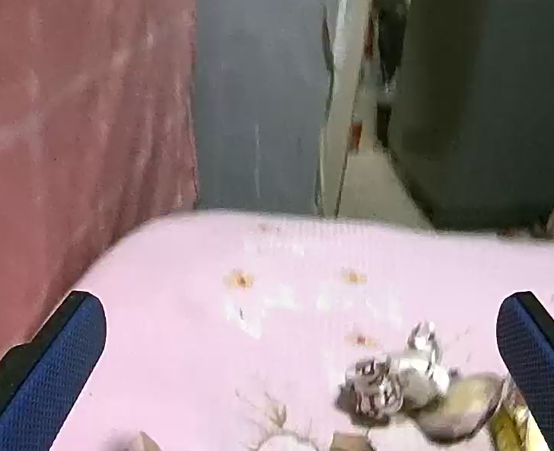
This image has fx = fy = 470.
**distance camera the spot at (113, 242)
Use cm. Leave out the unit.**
37.9

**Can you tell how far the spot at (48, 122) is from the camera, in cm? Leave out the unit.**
22.3

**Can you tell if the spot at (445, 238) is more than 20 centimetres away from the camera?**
yes

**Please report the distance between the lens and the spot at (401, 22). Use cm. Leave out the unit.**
147.1

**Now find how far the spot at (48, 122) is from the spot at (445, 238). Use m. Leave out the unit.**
0.278

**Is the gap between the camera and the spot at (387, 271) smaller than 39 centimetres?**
yes

